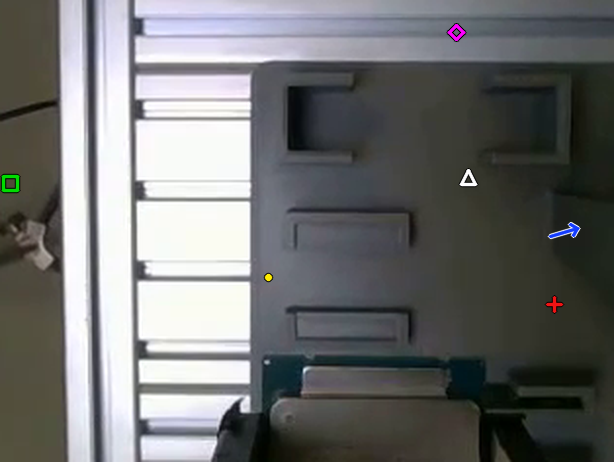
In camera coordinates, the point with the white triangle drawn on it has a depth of 36.7 cm.
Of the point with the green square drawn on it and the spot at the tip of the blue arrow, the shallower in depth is the spot at the tip of the blue arrow.
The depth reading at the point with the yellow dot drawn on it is 37.3 cm.
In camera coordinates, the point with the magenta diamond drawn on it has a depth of 36.7 cm.
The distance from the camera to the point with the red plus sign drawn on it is 37.3 cm.
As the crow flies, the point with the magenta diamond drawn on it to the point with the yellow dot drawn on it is 14.8 cm.
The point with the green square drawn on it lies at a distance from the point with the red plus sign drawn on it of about 102.2 cm.
